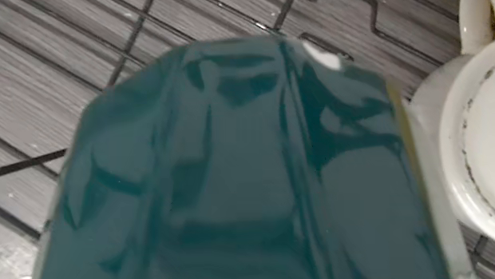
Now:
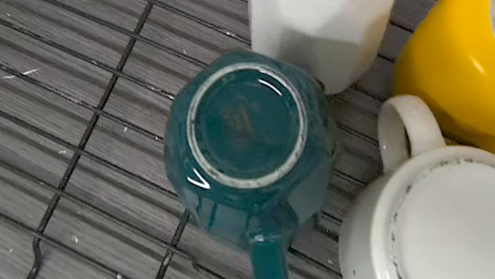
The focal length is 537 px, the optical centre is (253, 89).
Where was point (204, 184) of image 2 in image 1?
hidden
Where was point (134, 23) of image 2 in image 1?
out of view
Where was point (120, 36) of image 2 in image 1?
out of view
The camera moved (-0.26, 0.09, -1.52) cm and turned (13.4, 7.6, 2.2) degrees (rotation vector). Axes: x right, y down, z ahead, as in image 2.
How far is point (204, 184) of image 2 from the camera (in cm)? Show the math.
Same point in image 1: hidden, so can't triangulate
Depth by eye: about 20.8 cm
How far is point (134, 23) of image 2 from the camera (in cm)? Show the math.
Same point in image 1: out of view, so can't triangulate
Depth by eye: about 37.3 cm
